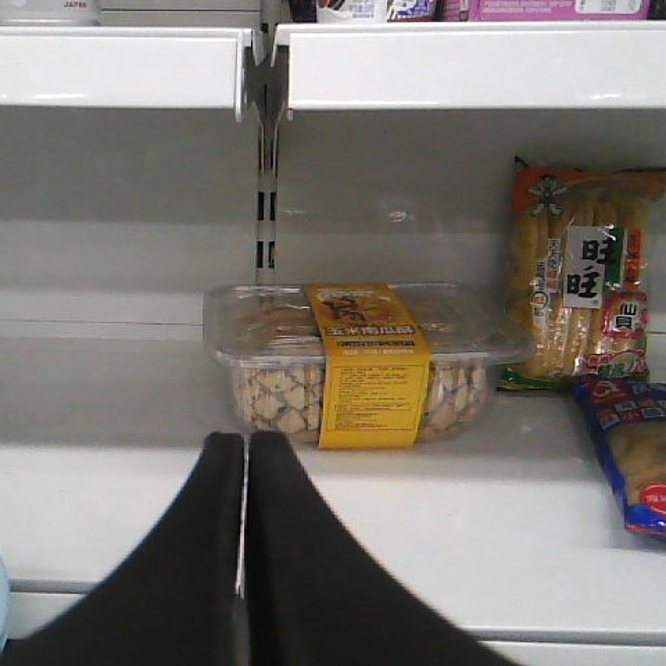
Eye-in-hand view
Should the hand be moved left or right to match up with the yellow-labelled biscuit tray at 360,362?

It's right for the yellow-labelled biscuit tray at 360,362.

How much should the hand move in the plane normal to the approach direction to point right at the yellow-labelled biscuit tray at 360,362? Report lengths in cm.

It's 8.1 cm to the right and 13.6 cm down.

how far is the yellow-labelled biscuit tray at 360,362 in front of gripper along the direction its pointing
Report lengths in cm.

Looks like 33.2 cm.

